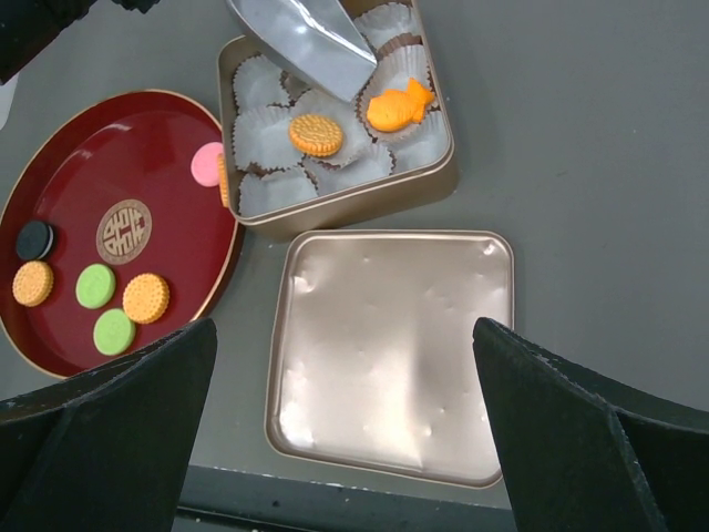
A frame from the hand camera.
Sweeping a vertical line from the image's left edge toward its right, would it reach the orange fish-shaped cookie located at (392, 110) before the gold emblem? no
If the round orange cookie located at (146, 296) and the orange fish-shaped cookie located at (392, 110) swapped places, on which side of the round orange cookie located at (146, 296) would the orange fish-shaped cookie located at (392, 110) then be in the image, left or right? left
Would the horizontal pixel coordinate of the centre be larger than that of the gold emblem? yes
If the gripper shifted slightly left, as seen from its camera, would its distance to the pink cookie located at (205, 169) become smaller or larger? smaller
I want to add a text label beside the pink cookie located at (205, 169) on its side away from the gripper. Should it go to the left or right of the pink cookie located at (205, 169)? left
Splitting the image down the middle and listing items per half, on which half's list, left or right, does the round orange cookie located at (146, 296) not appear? right
